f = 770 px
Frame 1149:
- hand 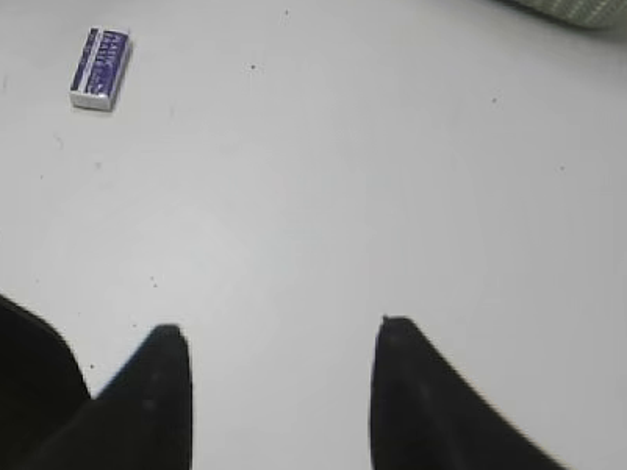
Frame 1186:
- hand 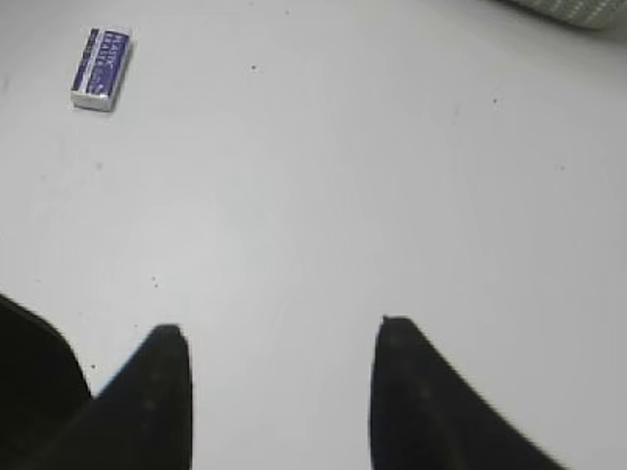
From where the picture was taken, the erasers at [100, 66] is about 381 mm away.
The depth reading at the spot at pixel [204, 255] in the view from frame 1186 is 351 mm.
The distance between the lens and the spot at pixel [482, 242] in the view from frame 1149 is 372 mm.
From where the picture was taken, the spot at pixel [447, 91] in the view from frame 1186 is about 415 mm away.
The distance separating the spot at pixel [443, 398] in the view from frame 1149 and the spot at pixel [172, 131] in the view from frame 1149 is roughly 306 mm.
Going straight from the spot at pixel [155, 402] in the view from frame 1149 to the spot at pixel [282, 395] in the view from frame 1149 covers 239 mm.
